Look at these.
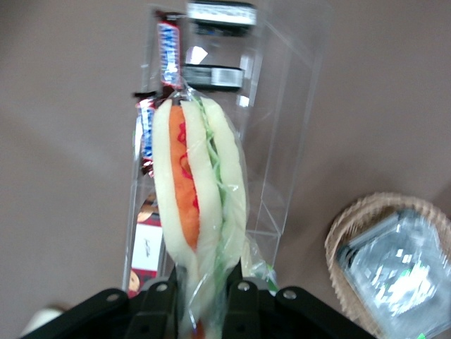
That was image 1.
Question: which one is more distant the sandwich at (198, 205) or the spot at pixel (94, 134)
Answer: the spot at pixel (94, 134)

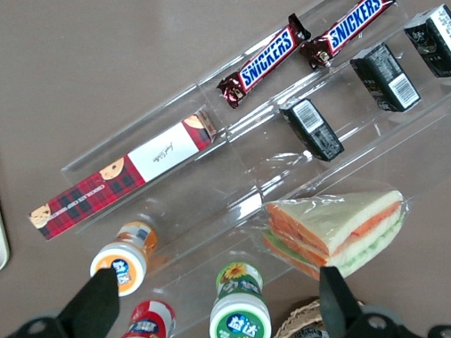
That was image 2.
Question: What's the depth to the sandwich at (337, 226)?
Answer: about 28 cm

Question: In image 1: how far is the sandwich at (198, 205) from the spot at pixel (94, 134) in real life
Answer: about 42 cm

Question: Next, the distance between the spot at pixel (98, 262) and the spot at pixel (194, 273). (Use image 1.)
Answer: about 49 cm

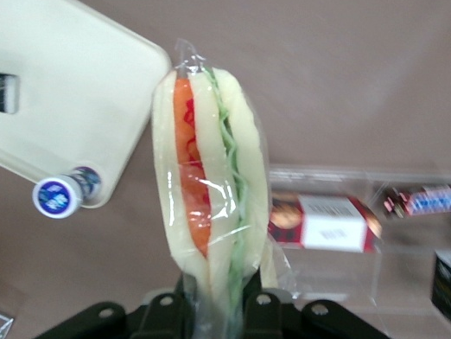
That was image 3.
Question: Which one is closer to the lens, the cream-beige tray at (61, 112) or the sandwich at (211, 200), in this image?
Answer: the sandwich

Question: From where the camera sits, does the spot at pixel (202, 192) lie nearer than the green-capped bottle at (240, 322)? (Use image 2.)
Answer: no

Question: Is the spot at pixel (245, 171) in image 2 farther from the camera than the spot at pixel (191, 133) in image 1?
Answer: yes

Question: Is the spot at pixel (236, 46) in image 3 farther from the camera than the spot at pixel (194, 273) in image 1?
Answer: yes

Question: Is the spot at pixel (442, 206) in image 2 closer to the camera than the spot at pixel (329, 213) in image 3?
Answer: no

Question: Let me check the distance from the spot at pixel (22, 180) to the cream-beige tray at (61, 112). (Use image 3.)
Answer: about 13 cm

